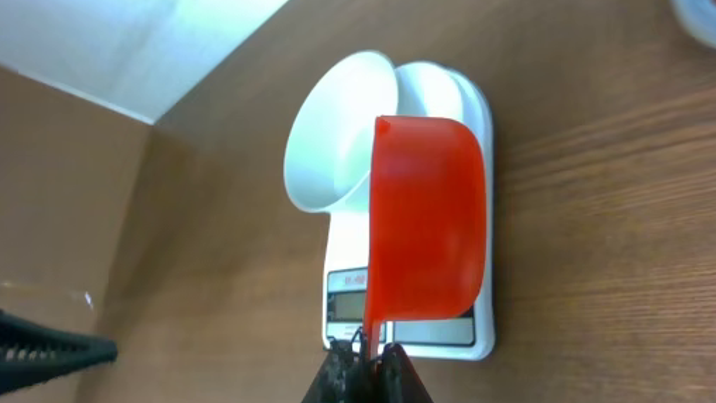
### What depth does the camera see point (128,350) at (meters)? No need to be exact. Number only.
0.73

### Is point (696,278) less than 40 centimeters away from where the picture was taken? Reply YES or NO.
YES

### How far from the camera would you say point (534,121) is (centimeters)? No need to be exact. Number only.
30

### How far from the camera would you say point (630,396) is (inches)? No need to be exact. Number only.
8

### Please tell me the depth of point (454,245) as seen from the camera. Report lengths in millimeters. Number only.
99

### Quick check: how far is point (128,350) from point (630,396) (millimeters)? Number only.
727

